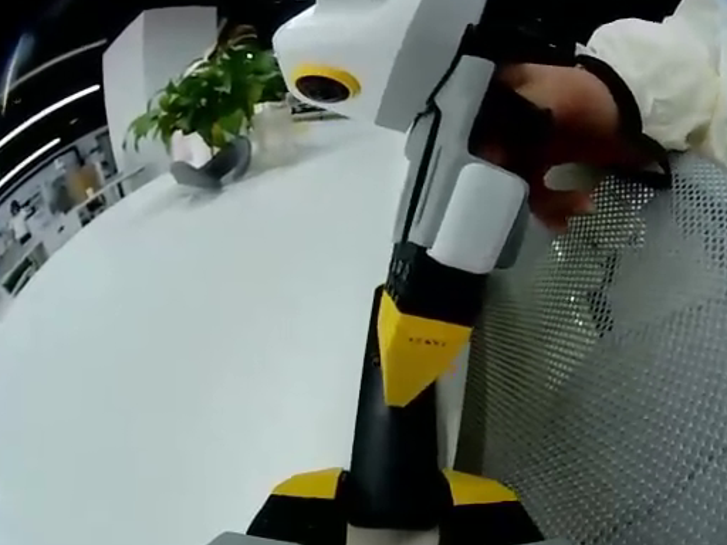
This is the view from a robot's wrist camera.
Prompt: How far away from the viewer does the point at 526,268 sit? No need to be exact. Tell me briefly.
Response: The range from the camera to the point at 526,268 is 17 cm.

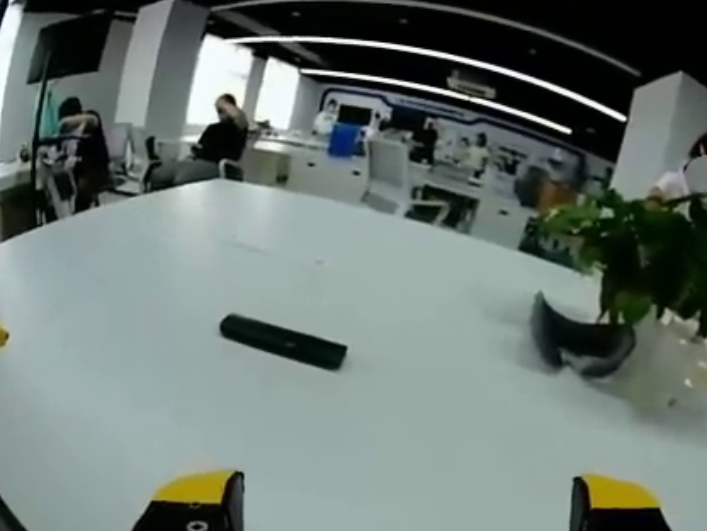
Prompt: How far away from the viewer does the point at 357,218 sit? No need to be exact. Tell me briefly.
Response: The range from the camera to the point at 357,218 is 103 cm.

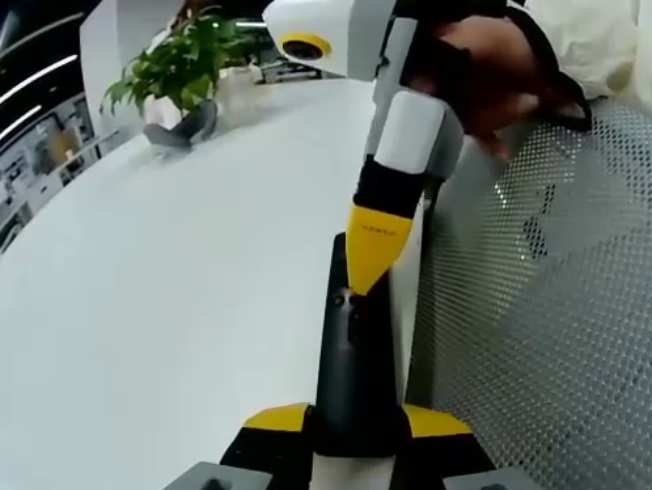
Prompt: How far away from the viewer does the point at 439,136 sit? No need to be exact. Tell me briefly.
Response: The range from the camera to the point at 439,136 is 9 cm.

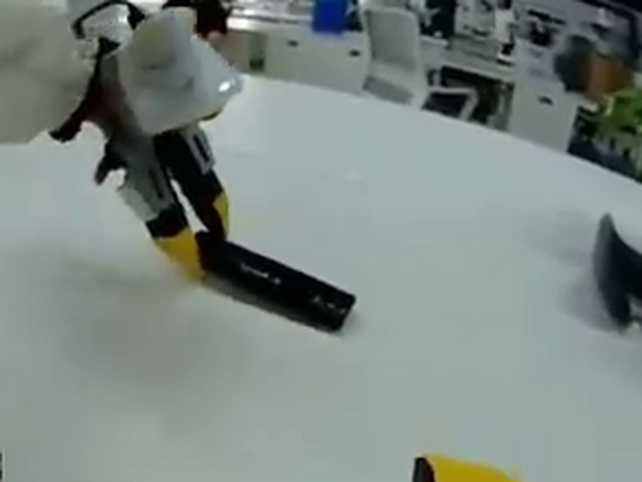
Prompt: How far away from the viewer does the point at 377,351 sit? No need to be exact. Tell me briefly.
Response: The range from the camera to the point at 377,351 is 34 cm.

